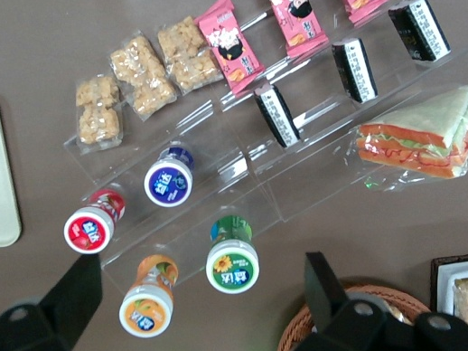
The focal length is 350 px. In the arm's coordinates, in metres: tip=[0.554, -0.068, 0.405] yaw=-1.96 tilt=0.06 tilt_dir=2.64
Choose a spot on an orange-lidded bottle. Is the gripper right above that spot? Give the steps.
Orange-lidded bottle: at (147, 303)
Going straight down, the gripper lands at: (224, 120)
Offset right in the picture ≈ -0.081 m
Offset up in the picture ≈ -0.159 m
Picture right, in the arm's axes = (cos(yaw), sin(yaw)) = (cos(-1.96), sin(-1.96)) = (-0.379, -0.925)
Picture up, in the arm's axes = (-sin(yaw), cos(yaw)) = (0.925, -0.379)
Move = offset right × picture right + offset up × picture up = -0.081 × (-0.379, -0.925) + (-0.159) × (0.925, -0.379) = (-0.116, 0.135) m
New position = tip + move = (0.554, -0.068) + (-0.116, 0.135) = (0.438, 0.067) m
Length of the move = √((-0.116)² + 0.135²) = 0.178 m
Lined up (within 0.02 m)? 0.178 ≥ 0.02, so no
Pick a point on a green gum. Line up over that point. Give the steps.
Green gum: at (232, 260)
Going straight down, the gripper lands at: (224, 120)
Offset right in the picture ≈ 0.010 m
Offset up in the picture ≈ -0.113 m
Picture right, in the arm's axes = (cos(yaw), sin(yaw)) = (cos(-1.96), sin(-1.96)) = (-0.379, -0.925)
Picture up, in the arm's axes = (-sin(yaw), cos(yaw)) = (0.925, -0.379)
Move = offset right × picture right + offset up × picture up = 0.010 × (-0.379, -0.925) + (-0.113) × (0.925, -0.379) = (-0.108, 0.034) m
New position = tip + move = (0.554, -0.068) + (-0.108, 0.034) = (0.446, -0.034) m
Length of the move = √((-0.108)² + 0.034²) = 0.113 m
Lined up before the move (within 0.02 m)? 0.113 ≥ 0.02, so no
